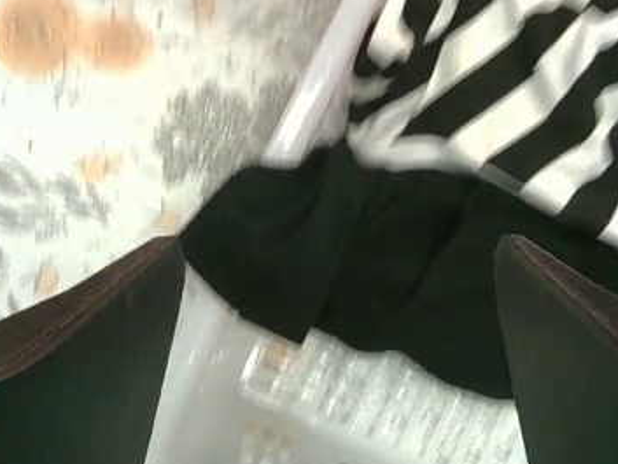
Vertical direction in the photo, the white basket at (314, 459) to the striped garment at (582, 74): up.
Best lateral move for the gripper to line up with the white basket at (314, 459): left.
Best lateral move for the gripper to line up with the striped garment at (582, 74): right.
